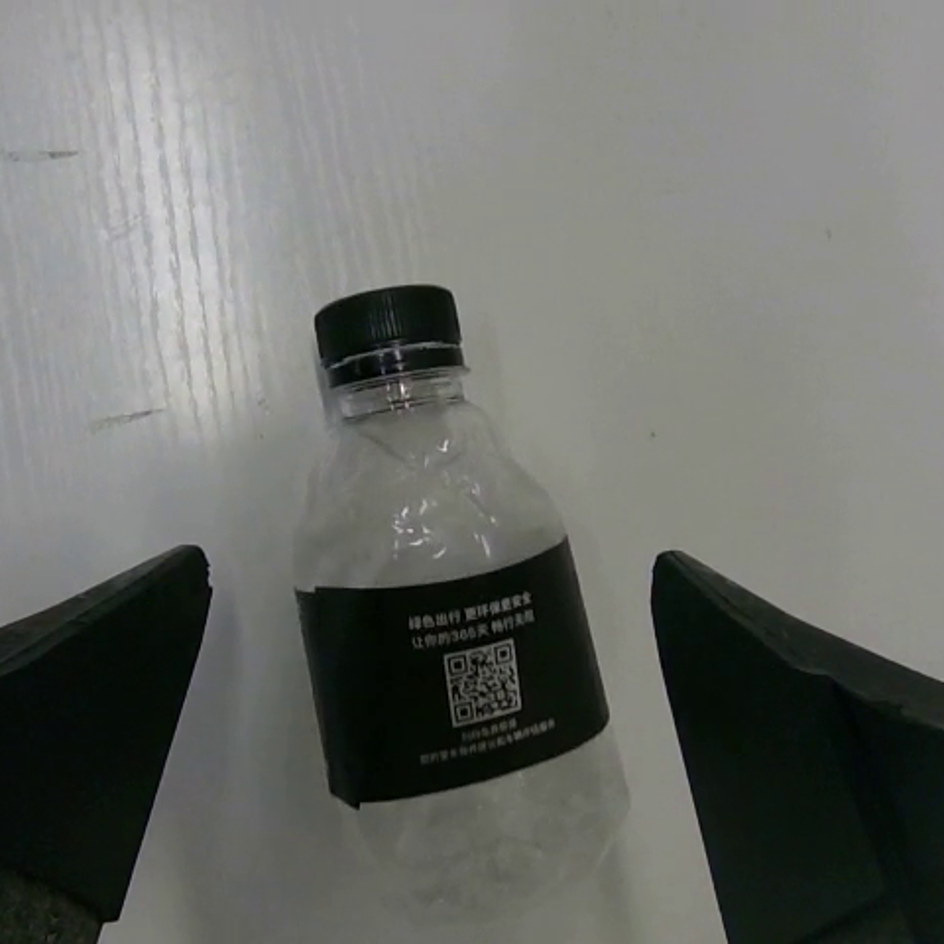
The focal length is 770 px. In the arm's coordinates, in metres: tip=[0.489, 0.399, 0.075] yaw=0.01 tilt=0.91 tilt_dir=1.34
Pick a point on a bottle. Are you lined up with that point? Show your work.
Bottle: at (463, 712)
Where the gripper would land, going straight down: (425, 565)
Offset right in the image: about 0.005 m
Offset up in the image: about -0.026 m
Image right, in the arm's axes = (cos(yaw), sin(yaw)) = (cos(0.01), sin(0.01)) = (1.000, 0.010)
Image up, in the arm's axes = (-sin(yaw), cos(yaw)) = (-0.010, 1.000)
Move = offset right * image right + offset up * image up = 0.005 * (1.000, 0.010) + (-0.026) * (-0.010, 1.000) = (0.005, -0.026) m
New position = tip + move = (0.489, 0.399) + (0.005, -0.026) = (0.494, 0.373) m
Length of the move = sqrt(0.005^2 + (-0.026)^2) = 0.026 m
Lined up (within 0.02 m)? 0.026 >= 0.02, so no
